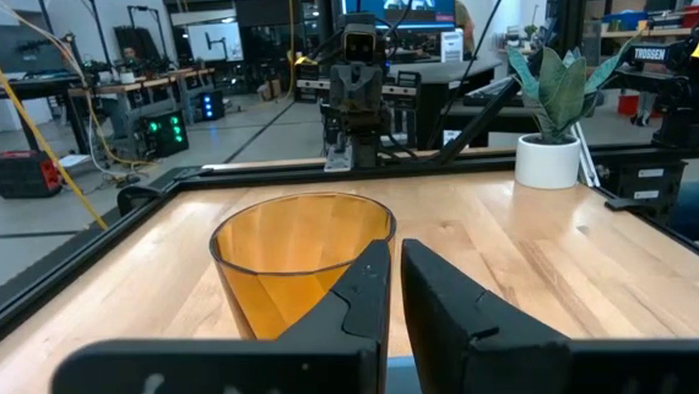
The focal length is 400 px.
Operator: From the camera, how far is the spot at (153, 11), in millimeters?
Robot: 4957 mm
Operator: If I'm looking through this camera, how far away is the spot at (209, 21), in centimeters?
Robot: 512.3 cm
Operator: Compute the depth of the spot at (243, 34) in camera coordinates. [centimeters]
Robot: 520.9 cm
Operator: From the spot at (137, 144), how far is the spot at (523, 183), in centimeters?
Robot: 416.1 cm
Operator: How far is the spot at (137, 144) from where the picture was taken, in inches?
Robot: 158.2 in
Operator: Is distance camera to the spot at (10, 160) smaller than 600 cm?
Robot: yep
